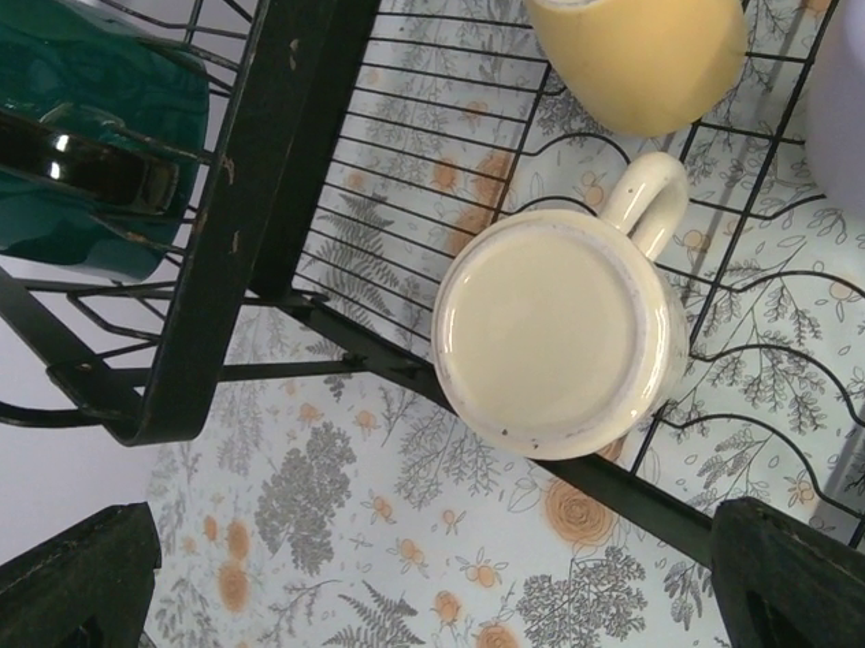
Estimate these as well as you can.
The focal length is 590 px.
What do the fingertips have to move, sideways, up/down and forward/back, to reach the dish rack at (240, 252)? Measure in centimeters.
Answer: 4.7 cm to the left, 2.4 cm up, 6.9 cm forward
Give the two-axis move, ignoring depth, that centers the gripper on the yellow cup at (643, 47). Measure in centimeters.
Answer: 8.4 cm to the right, 7.1 cm up
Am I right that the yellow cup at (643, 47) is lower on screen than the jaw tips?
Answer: no
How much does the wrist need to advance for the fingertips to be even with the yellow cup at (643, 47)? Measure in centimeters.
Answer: 18.2 cm
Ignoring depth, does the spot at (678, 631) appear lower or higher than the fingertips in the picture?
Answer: lower
